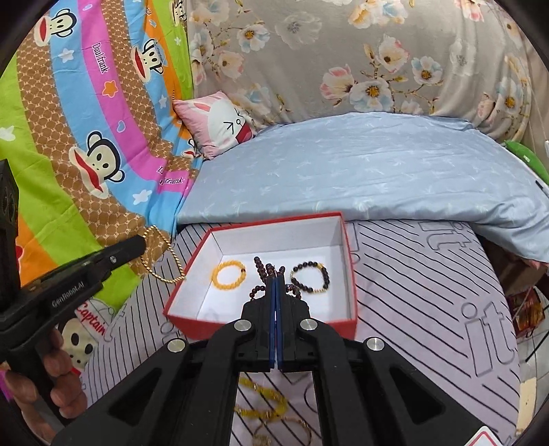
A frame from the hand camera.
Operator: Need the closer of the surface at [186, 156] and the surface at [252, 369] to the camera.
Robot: surface at [252, 369]
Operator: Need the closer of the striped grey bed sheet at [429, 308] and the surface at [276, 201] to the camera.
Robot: striped grey bed sheet at [429, 308]
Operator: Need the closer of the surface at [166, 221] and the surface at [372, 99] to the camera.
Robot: surface at [166, 221]
